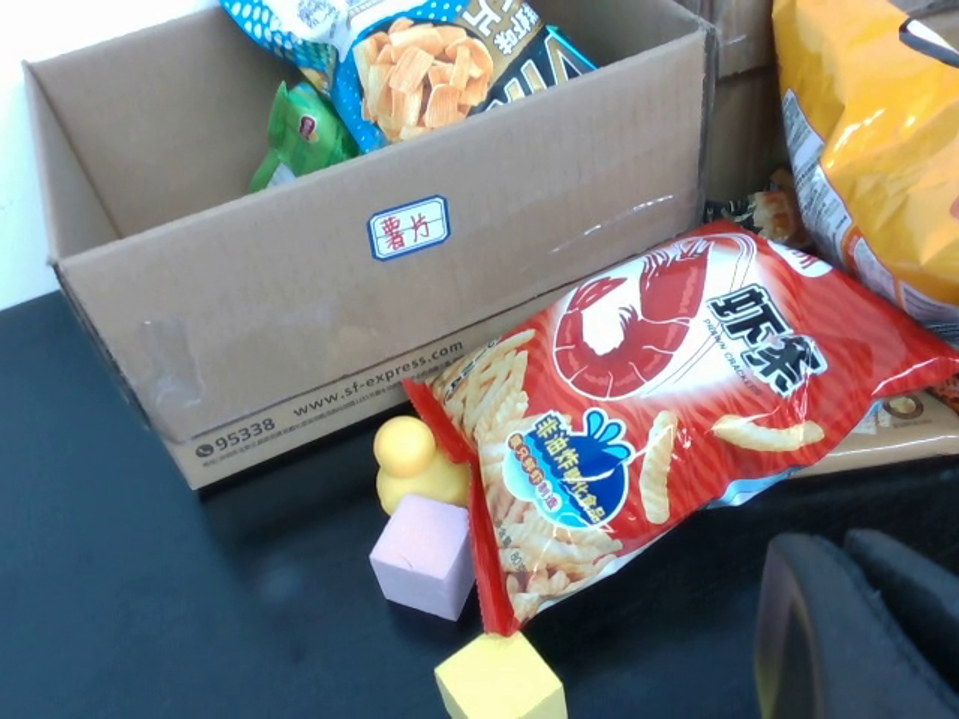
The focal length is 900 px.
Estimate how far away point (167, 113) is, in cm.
57.0
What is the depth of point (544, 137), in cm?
41.7
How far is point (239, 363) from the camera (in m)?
0.424
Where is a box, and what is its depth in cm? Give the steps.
Location: (270, 316)
Edges: (67, 290), (705, 87)
Size in pixels = √((705 - 67)² + (290 - 87)²) = 670 px
True size ≈ 30.4 cm
Distance = focal length × true size / size in pixels = 900 × 30.4 / 670 = 40.8 cm
